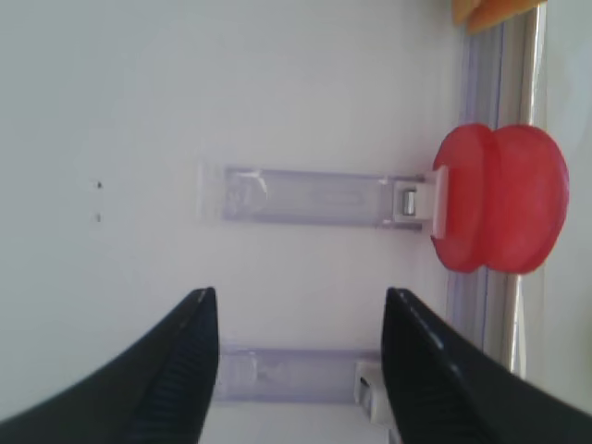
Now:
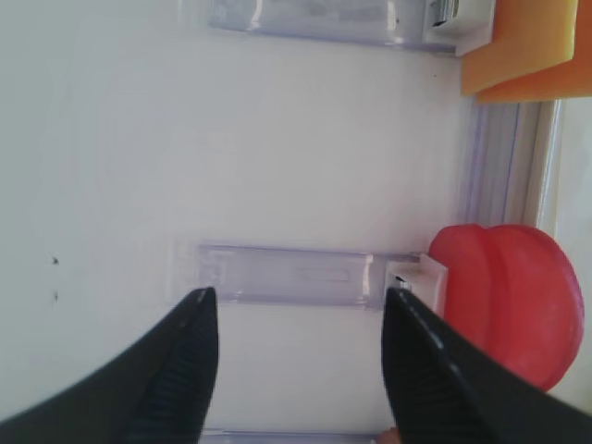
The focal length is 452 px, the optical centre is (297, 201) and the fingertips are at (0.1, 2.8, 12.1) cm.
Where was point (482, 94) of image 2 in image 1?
[471, 19]
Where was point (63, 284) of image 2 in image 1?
[105, 206]
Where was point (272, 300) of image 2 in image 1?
[292, 220]
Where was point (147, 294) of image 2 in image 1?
[179, 214]
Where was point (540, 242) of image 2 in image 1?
[537, 139]
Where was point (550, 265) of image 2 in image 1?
[545, 158]
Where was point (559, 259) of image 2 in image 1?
[553, 151]
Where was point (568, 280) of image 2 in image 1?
[560, 170]
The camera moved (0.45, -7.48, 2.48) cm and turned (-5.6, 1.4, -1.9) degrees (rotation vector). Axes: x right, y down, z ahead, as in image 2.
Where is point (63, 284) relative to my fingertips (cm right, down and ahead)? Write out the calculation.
Same point in image 1: (105, 206)
Lens distortion: small
With the camera's turn undone = (105, 206) rotated by (5.6, -1.4, 1.9) degrees = (92, 155)
Parallax in y = 155 − 284 = -129 px
Pixels from centre = 155 − 201 = -46 px
Depth = (focal length × move down − pixels from centre × move ahead) ÷ parallax = (452 × (-7.48) − (-46) × 2.48) ÷ (-129) = (-3380.96 − (-114.08)) ÷ (-129) = -3266.88 ÷ (-129) = 25.3 cm
Right of the camera ≈ -12.9 cm
Down from the camera ≈ 4.6 cm
From the fingertips = (right, down, depth) − fingertips = (-12.9, 4.6, 25.3) − (0.1, 2.8, 12.1) = (-13.0, 1.8, 13.2) cm
Would the fingertips close on that exact spot? no
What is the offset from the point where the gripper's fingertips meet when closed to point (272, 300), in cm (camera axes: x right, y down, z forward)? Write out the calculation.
Same point in image 1: (292, 220)
Lens distortion: small
With the camera's turn undone = (292, 220) rotated by (5.6, -1.4, 1.9) degrees = (281, 175)
Parallax in y = 175 − 300 = -125 px
Pixels from centre = 175 − 201 = -26 px
Depth = (focal length × move down − pixels from centre × move ahead) ÷ parallax = (452 × (-7.48) − (-26) × 2.48) ÷ (-125) = (-3380.96 − (-64.48)) ÷ (-125) = -3316.48 ÷ (-125) = 26.5 cm
Right of the camera = (x − centre x) × depth ÷ focal length = (272 − 297) × 26.5 ÷ 452 = -1.5 cm
Down from the camera = (y − centre y) × depth ÷ focal length = (300 − 201) × 26.5 ÷ 452 = 5.8 cm
From the fingertips = (right, down, depth) − fingertips = (-1.5, 5.8, 26.5) − (0.1, 2.8, 12.1) = (-1.6, 3.0, 14.4) cm
Would the fingertips close on that exact spot? no
